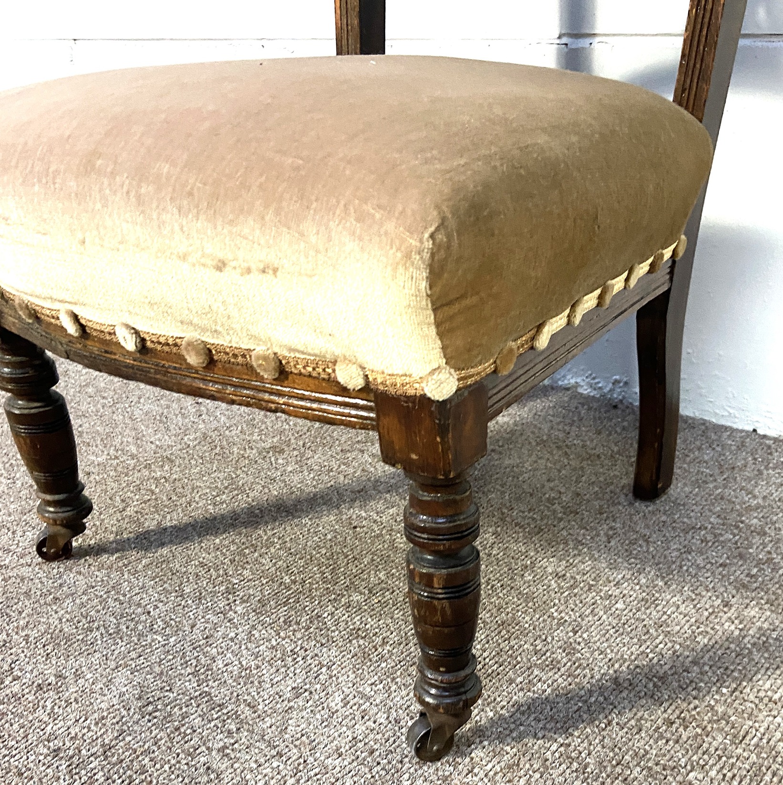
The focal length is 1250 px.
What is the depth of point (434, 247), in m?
0.609
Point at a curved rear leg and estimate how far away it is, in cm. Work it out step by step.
Location: (658, 392)
Edge pixels: (652, 497), (667, 289)
Apparent size = √((667 - 652)² + (497 - 289)²) = 209 px
Real size ≈ 16.9 cm
Distance from the camera = focal length × real size / apparent size = 1250 × 16.9 / 209 = 101.1 cm
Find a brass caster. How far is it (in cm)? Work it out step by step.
Location: (435, 735)
Edge pixels: (410, 750), (469, 710)
Apparent size = √((469 - 410)² + (750 - 710)²) = 71 px
Real size ≈ 4.5 cm
Distance from the camera = focal length × real size / apparent size = 1250 × 4.5 / 71 = 79.2 cm
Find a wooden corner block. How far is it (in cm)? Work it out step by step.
Location: (433, 432)
Edge pixels: (378, 435), (486, 428)
Apparent size = √((486 - 378)² + (435 - 428)²) = 108 px
Real size ≈ 5.8 cm
Distance from the camera = focal length × real size / apparent size = 1250 × 5.8 / 108 = 67.1 cm
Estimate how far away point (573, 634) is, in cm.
89.4
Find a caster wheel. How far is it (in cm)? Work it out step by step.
Location: (424, 739)
Edge pixels: (412, 725), (440, 758)
Apparent size = √((440 - 412)² + (758 - 725)²) = 43 px
Real size ≈ 2.8 cm
Distance from the camera = focal length × real size / apparent size = 1250 × 2.8 / 43 = 81.4 cm
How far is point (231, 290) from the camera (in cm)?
67.0
